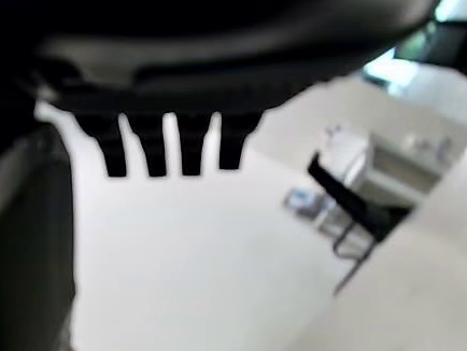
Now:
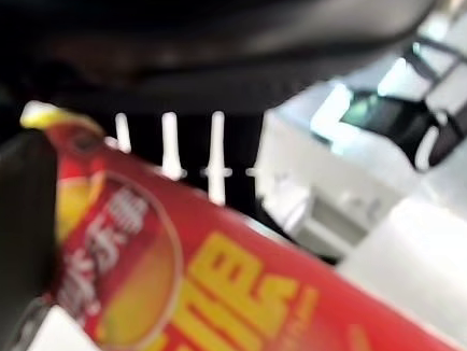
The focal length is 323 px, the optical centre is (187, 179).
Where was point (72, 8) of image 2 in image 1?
on the gripper
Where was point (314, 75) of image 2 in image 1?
on the gripper
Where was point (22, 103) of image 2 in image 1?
on the gripper
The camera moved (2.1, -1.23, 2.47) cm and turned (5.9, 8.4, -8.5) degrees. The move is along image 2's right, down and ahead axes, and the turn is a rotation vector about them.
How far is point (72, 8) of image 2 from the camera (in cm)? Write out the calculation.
Same point in image 1: it moves with the camera, so can't triangulate
Depth by eye ≈ 4.7 cm
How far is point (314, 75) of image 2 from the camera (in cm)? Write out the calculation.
Same point in image 1: it moves with the camera, so can't triangulate
Depth by eye ≈ 6.3 cm
